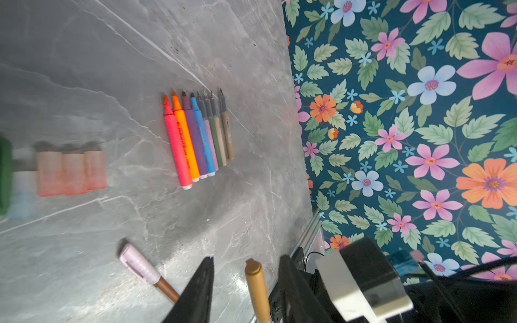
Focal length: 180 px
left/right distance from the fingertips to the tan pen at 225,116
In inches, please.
1.5 inches left, approximately.
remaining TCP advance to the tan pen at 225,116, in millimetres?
272 millimetres along the approach axis.
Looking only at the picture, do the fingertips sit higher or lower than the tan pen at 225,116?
In the picture, the fingertips appear lower than the tan pen at 225,116.
